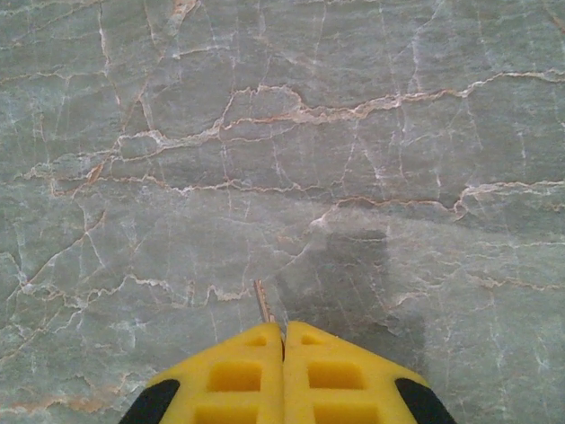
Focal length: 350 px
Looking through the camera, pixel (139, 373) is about 13.1 centimeters away.
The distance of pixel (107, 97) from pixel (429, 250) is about 14.3 centimeters.
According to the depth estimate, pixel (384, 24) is 13.3 centimeters from the camera.
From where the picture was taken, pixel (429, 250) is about 11.9 centimeters away.
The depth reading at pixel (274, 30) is 14.0 centimeters.
